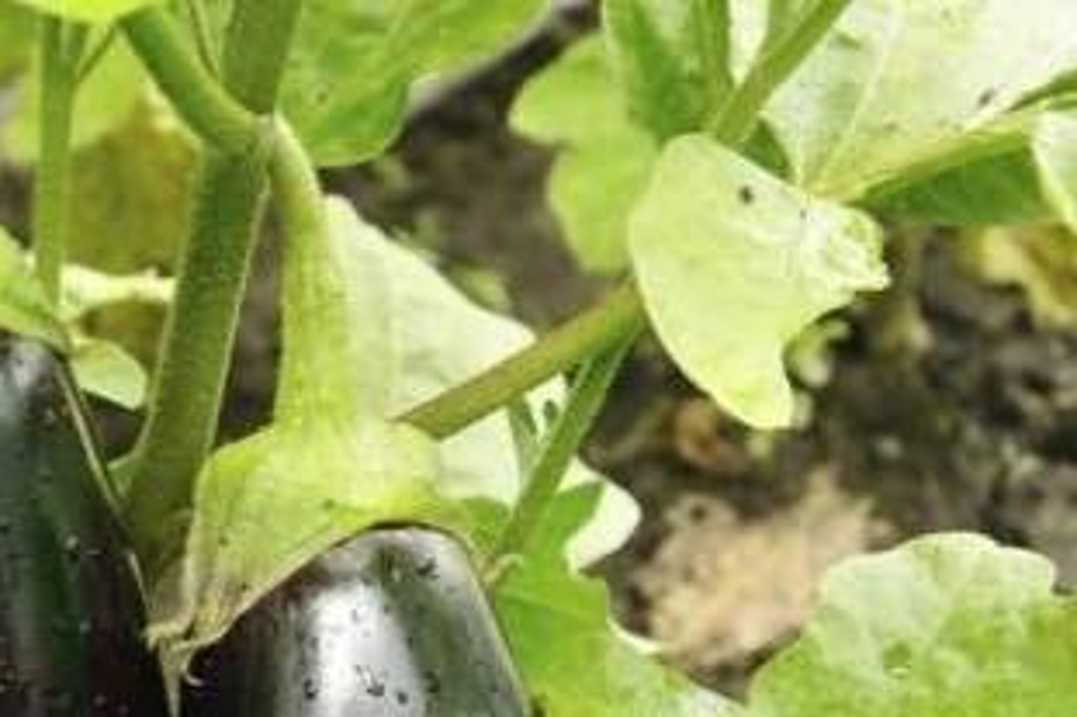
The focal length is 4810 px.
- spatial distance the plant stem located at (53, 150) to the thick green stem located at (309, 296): 16.6 centimeters
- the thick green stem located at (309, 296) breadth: 1.4 centimeters
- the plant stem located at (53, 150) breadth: 0.8 centimeters
